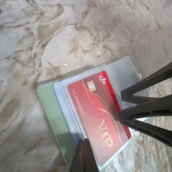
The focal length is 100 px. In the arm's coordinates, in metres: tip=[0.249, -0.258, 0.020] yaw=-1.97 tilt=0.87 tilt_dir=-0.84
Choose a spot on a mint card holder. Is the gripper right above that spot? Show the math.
Mint card holder: at (50, 107)
Going straight down, the gripper lands at: (77, 144)
Offset right in the picture: about -0.032 m
Offset up in the picture: about 0.034 m
Picture right, in the arm's axes = (cos(yaw), sin(yaw)) = (cos(-1.97), sin(-1.97)) = (-0.389, -0.921)
Picture up, in the arm's axes = (-sin(yaw), cos(yaw)) = (0.921, -0.389)
Move = offset right * picture right + offset up * picture up = -0.032 * (-0.389, -0.921) + 0.034 * (0.921, -0.389) = (0.044, 0.016) m
New position = tip + move = (0.249, -0.258) + (0.044, 0.016) = (0.293, -0.242) m
Distance to move = sqrt(0.044^2 + 0.016^2) = 0.047 m
Lined up (within 0.02 m)? 0.047 >= 0.02, so no
